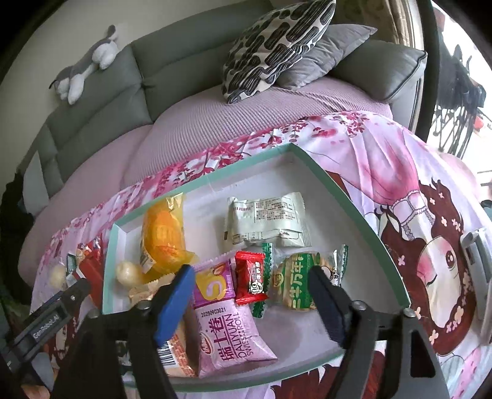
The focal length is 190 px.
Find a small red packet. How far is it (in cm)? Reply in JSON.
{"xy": [250, 263], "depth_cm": 14.0}
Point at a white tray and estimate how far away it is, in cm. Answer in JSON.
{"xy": [298, 338], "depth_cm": 12.7}
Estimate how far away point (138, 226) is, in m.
0.253
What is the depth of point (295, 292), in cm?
13.2
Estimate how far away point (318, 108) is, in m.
0.355
